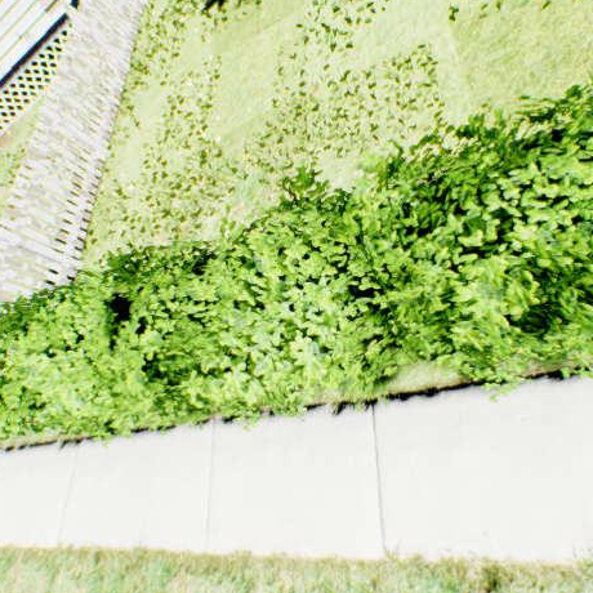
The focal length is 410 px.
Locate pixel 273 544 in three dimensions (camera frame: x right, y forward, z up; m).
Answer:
(-0.18, 3.63, -2.11)

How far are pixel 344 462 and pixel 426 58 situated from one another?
15.0 feet

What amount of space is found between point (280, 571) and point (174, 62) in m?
8.78

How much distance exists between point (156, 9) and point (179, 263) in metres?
9.67

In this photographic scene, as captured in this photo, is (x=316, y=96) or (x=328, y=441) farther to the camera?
(x=316, y=96)

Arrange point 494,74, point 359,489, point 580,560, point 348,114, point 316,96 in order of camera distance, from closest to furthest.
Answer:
1. point 580,560
2. point 359,489
3. point 494,74
4. point 348,114
5. point 316,96

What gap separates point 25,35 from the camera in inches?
421

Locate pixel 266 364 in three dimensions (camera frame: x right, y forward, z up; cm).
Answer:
(-16, 236, -38)

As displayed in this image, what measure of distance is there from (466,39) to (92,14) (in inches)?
318

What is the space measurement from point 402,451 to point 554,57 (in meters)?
4.04

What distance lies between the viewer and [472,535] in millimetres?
2860

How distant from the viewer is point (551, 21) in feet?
13.1

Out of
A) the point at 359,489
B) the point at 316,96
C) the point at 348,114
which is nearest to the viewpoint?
the point at 359,489

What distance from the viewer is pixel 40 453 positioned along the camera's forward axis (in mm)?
5863

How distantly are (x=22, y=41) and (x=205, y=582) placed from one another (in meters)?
13.0

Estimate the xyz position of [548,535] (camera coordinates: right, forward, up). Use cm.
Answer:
(164, 263, -155)

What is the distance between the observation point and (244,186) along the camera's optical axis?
5.73m

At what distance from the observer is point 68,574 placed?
15.7 feet

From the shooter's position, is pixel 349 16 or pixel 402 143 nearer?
pixel 402 143

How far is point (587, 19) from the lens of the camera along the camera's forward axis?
12.4 feet

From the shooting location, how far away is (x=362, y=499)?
335cm

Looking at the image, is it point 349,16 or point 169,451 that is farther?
point 349,16

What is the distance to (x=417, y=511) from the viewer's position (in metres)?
3.10
